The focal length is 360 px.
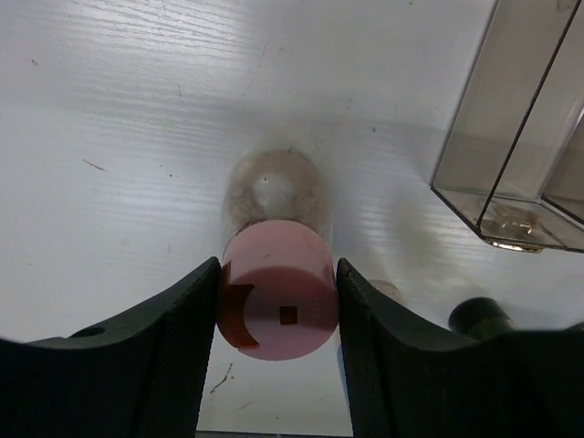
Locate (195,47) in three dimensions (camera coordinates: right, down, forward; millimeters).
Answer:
(-50, -91, 185)

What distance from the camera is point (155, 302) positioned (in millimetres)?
97

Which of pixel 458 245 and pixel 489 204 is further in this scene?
pixel 458 245

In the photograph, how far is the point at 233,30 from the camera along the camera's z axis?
182mm

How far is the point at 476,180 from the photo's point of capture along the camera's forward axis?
229mm

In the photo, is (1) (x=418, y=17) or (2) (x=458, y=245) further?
(2) (x=458, y=245)

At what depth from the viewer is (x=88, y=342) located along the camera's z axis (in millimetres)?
64

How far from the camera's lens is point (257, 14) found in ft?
0.589

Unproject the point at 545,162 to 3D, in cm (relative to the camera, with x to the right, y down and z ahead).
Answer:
(16.2, -3.8, 22.7)

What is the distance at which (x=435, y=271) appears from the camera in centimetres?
26.1

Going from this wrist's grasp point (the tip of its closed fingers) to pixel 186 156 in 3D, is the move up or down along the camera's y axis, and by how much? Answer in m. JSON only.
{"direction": "up", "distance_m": 0.055}

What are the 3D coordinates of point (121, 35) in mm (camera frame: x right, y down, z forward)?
(-86, -95, 180)

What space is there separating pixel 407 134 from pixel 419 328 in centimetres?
16.1

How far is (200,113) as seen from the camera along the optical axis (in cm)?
20.0

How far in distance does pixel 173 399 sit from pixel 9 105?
0.194 metres

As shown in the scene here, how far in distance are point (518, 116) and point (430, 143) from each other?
54mm

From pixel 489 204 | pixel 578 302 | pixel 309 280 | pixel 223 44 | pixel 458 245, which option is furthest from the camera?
pixel 578 302

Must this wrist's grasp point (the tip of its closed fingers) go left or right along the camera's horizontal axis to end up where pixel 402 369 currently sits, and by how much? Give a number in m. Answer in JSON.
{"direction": "right", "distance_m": 0.022}

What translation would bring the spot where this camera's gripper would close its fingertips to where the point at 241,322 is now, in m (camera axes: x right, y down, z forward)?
(-0.012, 0.020, -0.020)

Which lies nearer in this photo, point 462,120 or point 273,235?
point 273,235

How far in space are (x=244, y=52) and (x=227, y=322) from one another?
0.453ft

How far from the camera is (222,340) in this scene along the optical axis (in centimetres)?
27.8

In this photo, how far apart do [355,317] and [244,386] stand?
0.817 feet

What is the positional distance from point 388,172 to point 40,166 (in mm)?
207

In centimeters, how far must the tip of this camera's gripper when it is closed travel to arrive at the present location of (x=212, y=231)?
9.7

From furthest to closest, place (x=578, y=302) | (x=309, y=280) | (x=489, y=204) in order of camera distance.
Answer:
1. (x=578, y=302)
2. (x=489, y=204)
3. (x=309, y=280)

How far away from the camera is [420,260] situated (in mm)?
256
